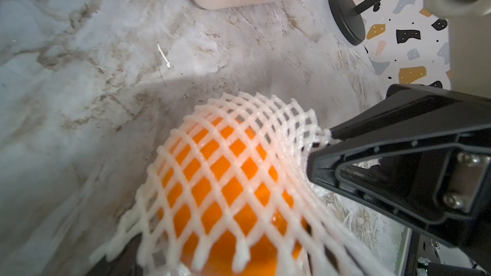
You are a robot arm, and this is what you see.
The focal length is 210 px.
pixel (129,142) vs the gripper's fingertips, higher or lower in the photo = higher
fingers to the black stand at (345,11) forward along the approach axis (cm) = 38.0
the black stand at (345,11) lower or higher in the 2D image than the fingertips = higher
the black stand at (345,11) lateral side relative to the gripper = right
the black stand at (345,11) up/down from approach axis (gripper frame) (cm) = up by 6.2
